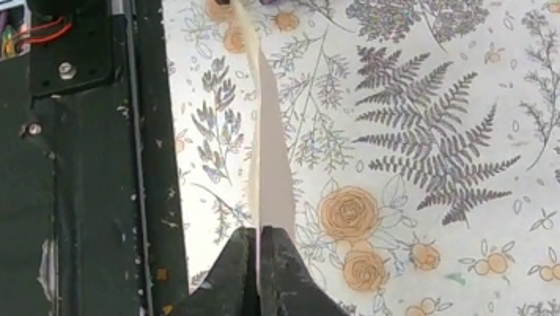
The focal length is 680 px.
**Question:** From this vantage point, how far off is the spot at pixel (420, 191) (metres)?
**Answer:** 0.457 metres

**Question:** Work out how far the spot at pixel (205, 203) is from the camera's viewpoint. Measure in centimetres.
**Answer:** 47.9 centimetres

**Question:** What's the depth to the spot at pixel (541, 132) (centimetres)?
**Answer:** 46.3 centimetres

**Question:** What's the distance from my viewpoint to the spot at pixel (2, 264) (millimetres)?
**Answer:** 479 millimetres

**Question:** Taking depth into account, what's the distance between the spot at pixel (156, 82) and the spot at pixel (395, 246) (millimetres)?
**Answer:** 230 millimetres

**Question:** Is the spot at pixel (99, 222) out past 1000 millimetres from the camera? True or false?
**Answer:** False

